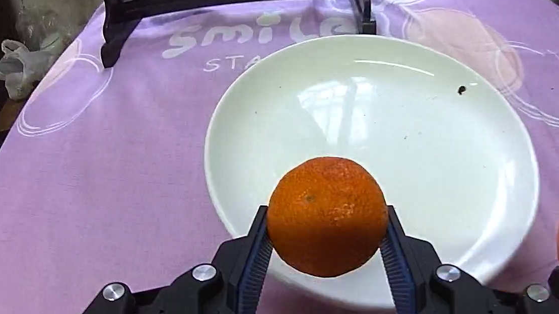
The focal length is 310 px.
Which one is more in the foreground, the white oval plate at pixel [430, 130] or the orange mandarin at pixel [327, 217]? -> The orange mandarin, I think.
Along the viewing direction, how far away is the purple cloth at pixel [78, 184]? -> About 21.1 cm.
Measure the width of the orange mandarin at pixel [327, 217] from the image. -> 4.2 cm or so.
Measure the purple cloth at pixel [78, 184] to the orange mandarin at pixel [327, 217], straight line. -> Approximately 25.1 cm.
